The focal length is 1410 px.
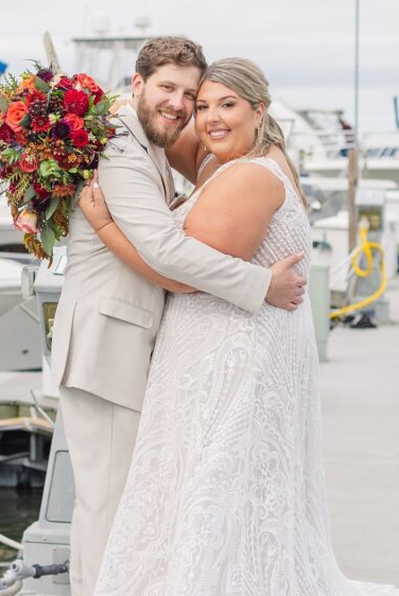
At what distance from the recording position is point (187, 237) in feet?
12.5

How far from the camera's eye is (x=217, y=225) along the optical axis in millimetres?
3849

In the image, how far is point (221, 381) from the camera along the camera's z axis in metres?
3.86

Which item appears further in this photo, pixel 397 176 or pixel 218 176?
pixel 397 176

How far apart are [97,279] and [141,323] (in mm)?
176

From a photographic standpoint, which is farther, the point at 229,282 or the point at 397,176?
the point at 397,176

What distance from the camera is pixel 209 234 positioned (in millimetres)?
3853

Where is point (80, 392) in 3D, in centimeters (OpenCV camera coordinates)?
(-34, 27, 401)

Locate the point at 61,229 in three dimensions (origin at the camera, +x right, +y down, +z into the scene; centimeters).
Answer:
(-39, -19, 398)

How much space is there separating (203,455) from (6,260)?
7.25 meters

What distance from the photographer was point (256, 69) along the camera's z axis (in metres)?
3.92

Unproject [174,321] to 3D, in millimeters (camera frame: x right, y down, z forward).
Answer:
(-70, 67, 3953)

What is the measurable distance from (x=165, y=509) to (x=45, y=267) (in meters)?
1.13

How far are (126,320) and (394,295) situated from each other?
40.6 feet

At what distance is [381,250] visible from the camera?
44.2ft

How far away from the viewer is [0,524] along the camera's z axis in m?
9.50

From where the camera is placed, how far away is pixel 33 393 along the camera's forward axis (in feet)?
31.3

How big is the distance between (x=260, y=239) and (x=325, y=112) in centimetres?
3959

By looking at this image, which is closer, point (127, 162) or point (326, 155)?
point (127, 162)

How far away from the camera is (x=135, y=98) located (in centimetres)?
401

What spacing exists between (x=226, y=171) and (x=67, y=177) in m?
0.43
